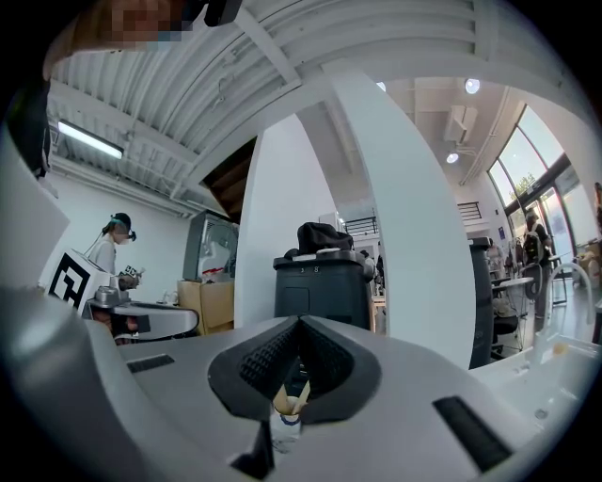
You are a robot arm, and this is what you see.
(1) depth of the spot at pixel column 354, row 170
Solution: 544.0 cm
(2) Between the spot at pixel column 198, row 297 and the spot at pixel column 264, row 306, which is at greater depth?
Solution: The spot at pixel column 264, row 306
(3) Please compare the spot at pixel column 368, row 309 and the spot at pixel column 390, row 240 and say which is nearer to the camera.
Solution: The spot at pixel column 390, row 240
